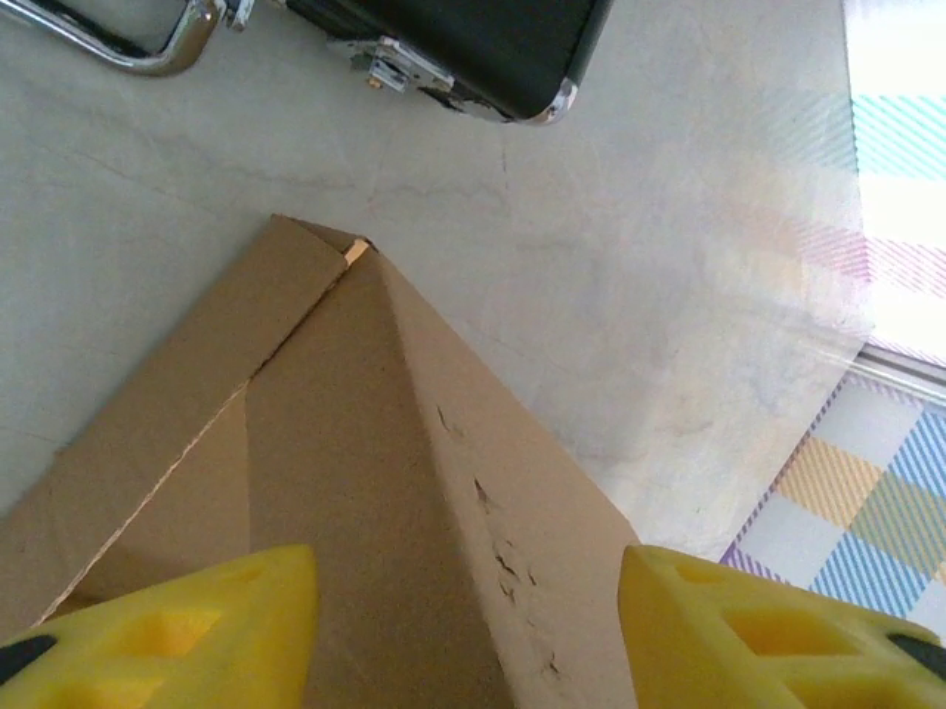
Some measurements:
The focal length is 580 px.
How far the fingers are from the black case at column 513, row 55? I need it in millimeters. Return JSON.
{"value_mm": 141}
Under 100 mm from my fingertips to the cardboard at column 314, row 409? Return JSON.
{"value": true}
